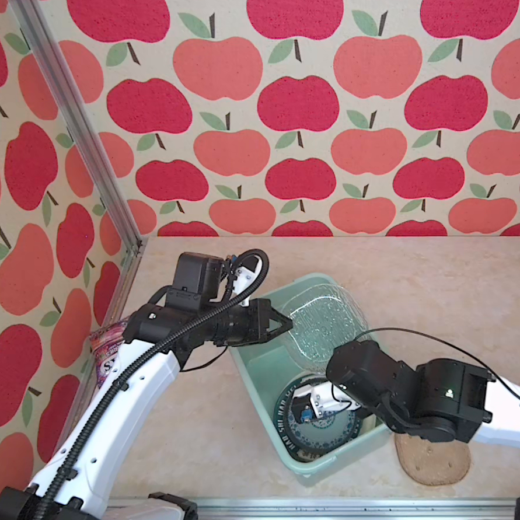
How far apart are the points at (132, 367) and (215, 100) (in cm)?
69.8
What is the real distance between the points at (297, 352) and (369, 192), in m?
0.594
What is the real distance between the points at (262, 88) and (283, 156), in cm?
17.7
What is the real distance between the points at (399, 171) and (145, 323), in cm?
79.8
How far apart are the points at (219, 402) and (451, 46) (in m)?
0.898
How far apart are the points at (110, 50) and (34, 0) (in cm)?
13.8
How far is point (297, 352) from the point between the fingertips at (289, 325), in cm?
5.2
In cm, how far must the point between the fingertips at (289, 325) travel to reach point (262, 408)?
14.6
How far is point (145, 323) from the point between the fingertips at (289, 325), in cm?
27.4
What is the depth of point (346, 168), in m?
1.103
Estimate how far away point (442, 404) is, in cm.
44.9
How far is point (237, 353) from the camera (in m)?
0.783
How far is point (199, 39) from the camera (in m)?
0.867
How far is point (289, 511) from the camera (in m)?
0.819
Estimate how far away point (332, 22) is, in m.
0.851
